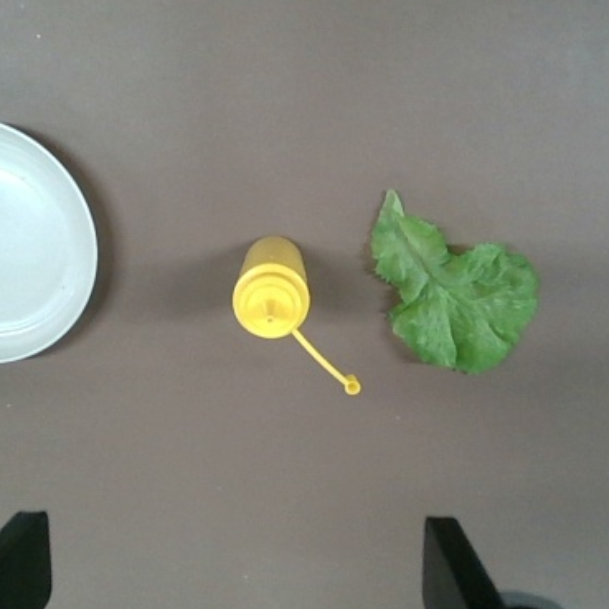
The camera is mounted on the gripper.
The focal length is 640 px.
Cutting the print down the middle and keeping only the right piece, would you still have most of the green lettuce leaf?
Yes.
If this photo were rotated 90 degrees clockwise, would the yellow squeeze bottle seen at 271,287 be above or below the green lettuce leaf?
Above.
